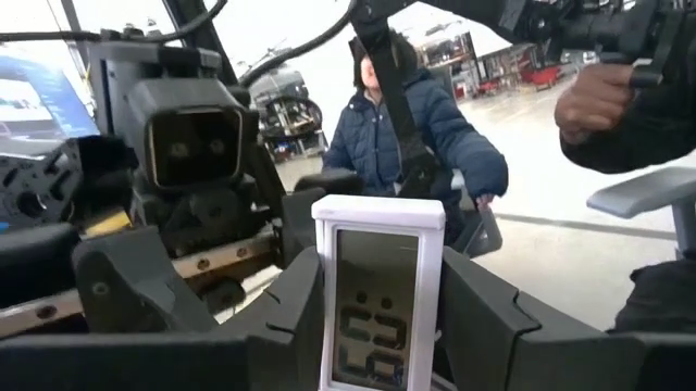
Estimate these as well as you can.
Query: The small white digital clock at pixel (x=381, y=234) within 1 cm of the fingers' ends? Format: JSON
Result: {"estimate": false}
